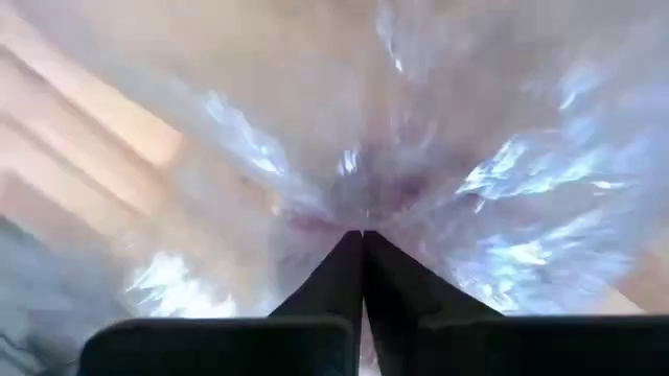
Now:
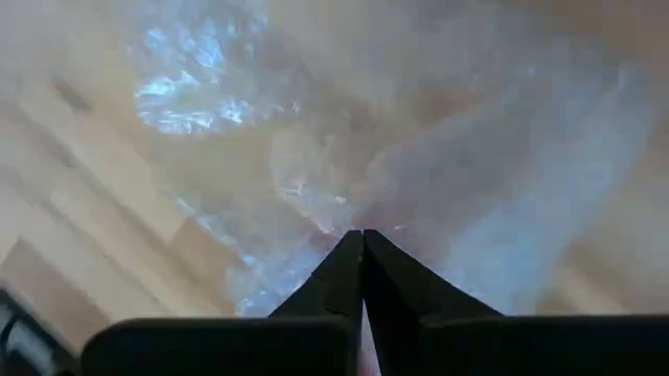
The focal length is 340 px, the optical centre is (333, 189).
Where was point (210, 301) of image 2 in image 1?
[209, 241]
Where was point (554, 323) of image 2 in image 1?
on the gripper
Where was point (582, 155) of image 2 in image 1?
[636, 54]
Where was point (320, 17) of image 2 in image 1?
out of view
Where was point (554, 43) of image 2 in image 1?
out of view
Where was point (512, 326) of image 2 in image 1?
on the gripper
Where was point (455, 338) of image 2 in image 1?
on the gripper
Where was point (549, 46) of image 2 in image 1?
out of view
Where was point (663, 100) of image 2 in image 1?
out of view
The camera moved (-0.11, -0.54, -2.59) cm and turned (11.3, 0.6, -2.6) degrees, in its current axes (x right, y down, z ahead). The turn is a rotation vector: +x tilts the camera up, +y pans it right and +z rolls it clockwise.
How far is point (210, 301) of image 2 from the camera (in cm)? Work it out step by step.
Same point in image 1: (209, 241)
Lens distortion: small
With the camera's turn undone = (209, 241) rotated by (-11.3, -0.6, 2.6) degrees = (195, 307)
Parallax in x = 195 - 210 = -15 px
Pixels from centre = 195 - 333 = -138 px
Depth = (focal length * move right - pixels from centre * move ahead) / parallax = (340 * (-0.11) - (-138) * (-2.59)) / (-15) = (-37.4 - 357.42) / (-15) = -394.82 / (-15) = 26.3 cm
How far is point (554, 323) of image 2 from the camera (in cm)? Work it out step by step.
Same point in image 1: it moves with the camera, so can't triangulate
Depth ≈ 3.6 cm
